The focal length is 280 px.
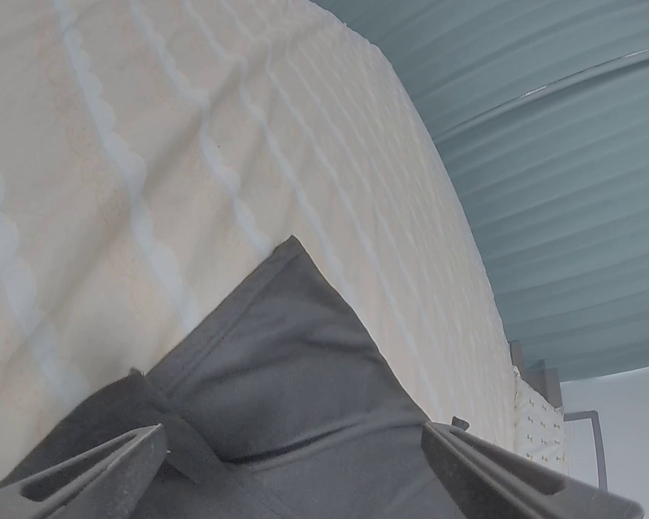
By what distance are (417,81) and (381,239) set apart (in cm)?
142.5

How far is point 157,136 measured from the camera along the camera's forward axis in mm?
153

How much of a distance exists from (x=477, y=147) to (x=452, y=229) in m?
0.855

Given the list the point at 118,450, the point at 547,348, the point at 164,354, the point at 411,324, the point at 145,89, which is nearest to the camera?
the point at 118,450

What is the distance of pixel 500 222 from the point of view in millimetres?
1418

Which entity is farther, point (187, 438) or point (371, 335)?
point (371, 335)

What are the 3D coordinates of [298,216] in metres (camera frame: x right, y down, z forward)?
(-0.023, -0.039, 0.253)

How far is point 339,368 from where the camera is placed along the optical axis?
22.9 cm

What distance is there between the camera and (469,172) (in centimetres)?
140.8

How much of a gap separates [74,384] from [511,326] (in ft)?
6.556

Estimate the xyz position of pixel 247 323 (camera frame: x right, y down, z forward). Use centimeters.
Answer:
(-4.9, 4.0, 17.0)

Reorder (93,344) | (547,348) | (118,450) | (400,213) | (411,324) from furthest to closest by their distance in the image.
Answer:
(547,348) → (400,213) → (411,324) → (93,344) → (118,450)

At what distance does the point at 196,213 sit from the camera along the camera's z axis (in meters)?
0.173

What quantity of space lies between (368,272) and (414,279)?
138 millimetres

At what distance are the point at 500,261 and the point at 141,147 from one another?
174.7cm

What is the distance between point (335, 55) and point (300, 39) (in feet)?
0.434

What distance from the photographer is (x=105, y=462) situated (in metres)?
0.048

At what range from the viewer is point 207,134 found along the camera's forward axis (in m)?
0.199

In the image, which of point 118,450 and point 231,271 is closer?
point 118,450

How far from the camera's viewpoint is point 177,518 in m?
0.094

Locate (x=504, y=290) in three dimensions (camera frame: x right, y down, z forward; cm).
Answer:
(107.3, 15.9, 152.7)

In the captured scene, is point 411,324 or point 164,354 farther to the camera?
point 411,324

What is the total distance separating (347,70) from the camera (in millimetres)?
554
